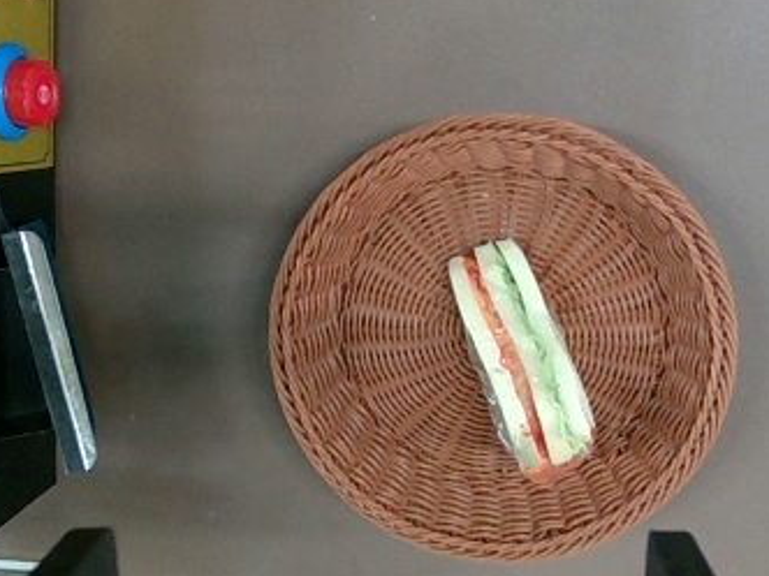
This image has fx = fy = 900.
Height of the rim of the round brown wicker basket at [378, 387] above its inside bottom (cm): 5
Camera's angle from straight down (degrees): 17
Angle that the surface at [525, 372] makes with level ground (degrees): 34
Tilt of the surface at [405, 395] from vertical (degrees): 89
